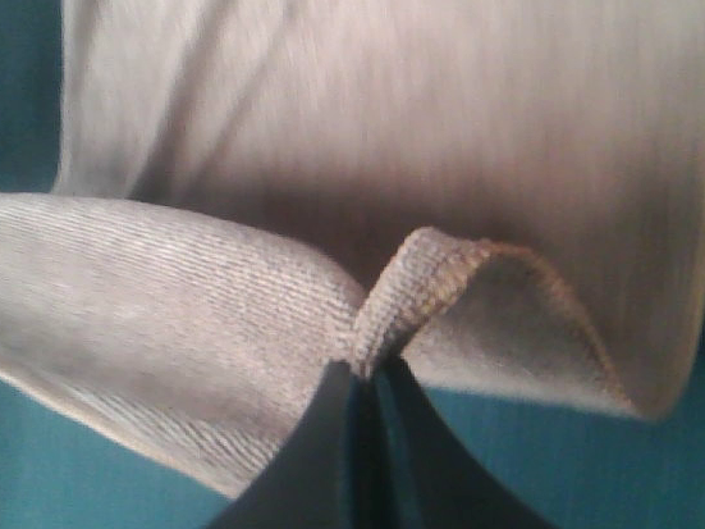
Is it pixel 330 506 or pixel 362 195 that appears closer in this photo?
pixel 330 506

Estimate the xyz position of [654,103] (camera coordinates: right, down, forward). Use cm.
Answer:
(8.7, -4.6, 18.3)

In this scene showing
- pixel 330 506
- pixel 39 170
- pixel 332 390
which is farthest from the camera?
pixel 39 170

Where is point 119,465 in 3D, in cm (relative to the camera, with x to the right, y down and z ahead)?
(-12.4, 10.7, 35.0)

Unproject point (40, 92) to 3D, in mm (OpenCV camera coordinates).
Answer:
(-175, -96, 362)

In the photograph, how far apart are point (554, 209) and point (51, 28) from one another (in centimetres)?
29.4

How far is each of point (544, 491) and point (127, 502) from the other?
232 mm

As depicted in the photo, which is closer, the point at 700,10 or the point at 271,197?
the point at 700,10

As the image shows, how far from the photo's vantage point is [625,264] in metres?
0.191

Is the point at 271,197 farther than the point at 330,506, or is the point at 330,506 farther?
the point at 271,197

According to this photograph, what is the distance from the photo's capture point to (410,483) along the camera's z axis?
0.078 m

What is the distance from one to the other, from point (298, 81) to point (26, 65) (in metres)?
0.204

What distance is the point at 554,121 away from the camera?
0.198 m

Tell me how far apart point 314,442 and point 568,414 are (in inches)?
5.69

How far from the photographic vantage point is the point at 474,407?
0.745 feet

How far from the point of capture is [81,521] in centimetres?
37.5

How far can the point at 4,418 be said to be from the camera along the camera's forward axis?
413 mm

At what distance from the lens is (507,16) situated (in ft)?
0.670

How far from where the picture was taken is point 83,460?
1.213 feet

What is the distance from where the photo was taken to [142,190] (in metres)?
0.314

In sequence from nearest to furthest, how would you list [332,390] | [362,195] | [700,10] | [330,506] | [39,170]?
[330,506] → [332,390] → [700,10] → [362,195] → [39,170]

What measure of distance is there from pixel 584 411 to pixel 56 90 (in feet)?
1.026

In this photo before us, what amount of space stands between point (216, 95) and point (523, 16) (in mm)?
138
